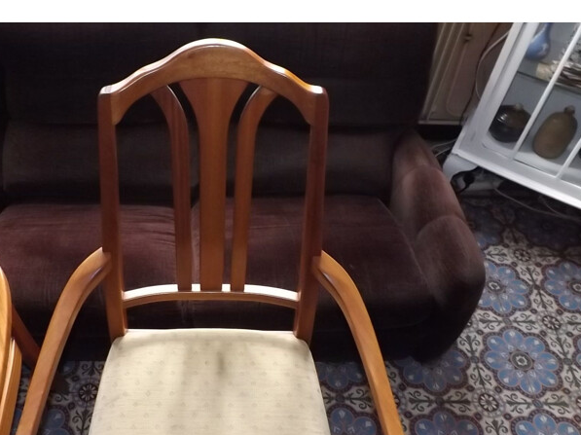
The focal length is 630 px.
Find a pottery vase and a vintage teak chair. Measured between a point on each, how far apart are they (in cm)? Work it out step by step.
Pottery vase: at (556, 133), depth ≈ 173.8 cm
Vintage teak chair: at (210, 381), depth ≈ 107.6 cm
Offset across the image ≈ 110.9 cm
Depth offset = 173.8 − 107.6 = 66.2 cm
Distance = √(offset across the image² + depth offset²) = √(110.9² + 66.2²) = 129.2 cm
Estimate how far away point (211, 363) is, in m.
1.101
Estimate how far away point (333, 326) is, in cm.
135.8
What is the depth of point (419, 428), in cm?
144.3
